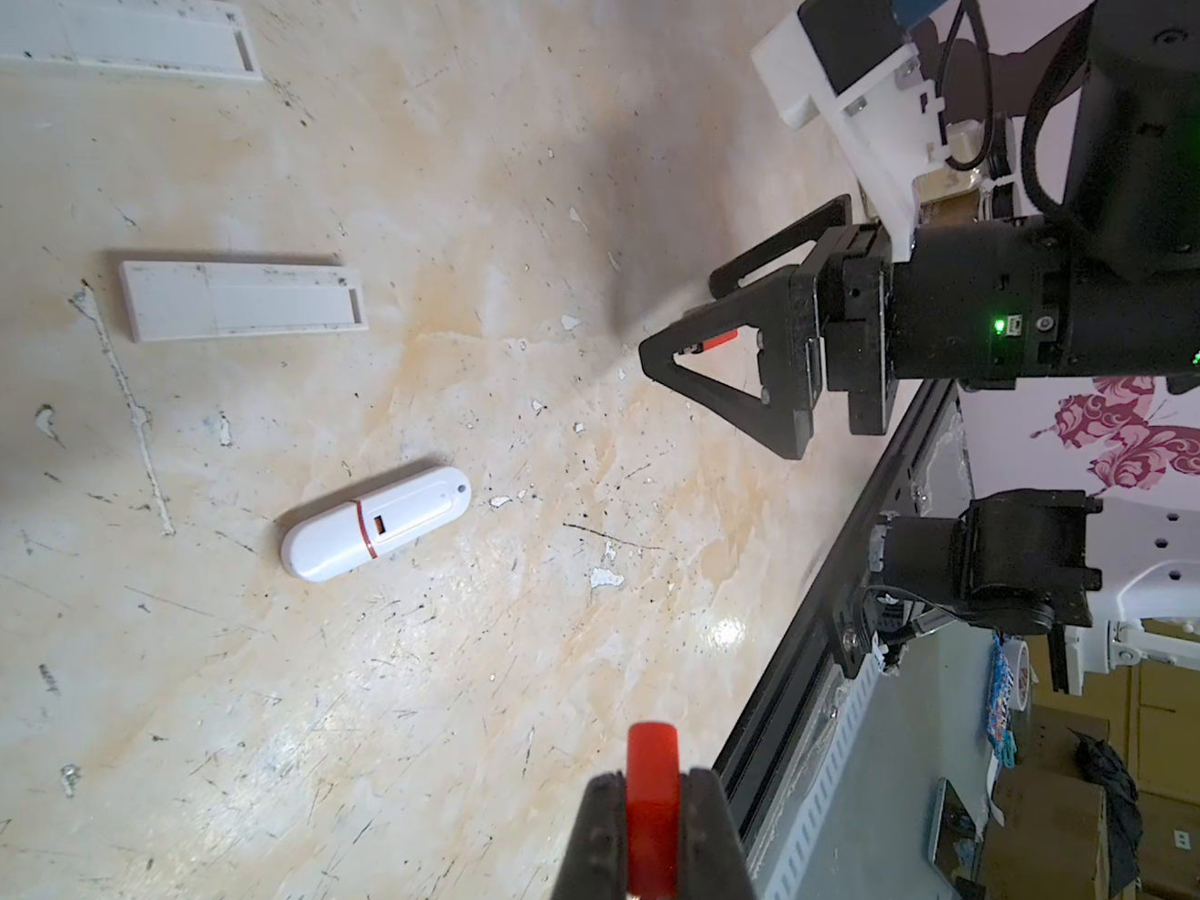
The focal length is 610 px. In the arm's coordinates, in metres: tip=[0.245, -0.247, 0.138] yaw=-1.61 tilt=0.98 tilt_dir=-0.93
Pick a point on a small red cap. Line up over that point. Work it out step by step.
Small red cap: pixel (656, 787)
Spot straight below the gripper: (311, 677)
Error right in the picture: about -0.004 m
Error up in the picture: about 0.006 m (measured parallel to the ground, though from here the point appears below the landing spot)
Picture right, in the arm's axes = (cos(yaw), sin(yaw)) = (cos(-1.61), sin(-1.61)) = (-0.039, -0.999)
Picture up, in the arm's axes = (-sin(yaw), cos(yaw)) = (0.999, -0.039)
Move = error right * picture right + error up * picture up = -0.004 * (-0.039, -0.999) + 0.006 * (0.999, -0.039) = (0.006, 0.004) m
Goal = tip + move = (0.245, -0.247) + (0.006, 0.004) = (0.251, -0.243) m
Distance to move = sqrt(0.006^2 + 0.004^2) = 0.007 m
Already lined up (within 0.02 m)? 0.007 < 0.02, so yes
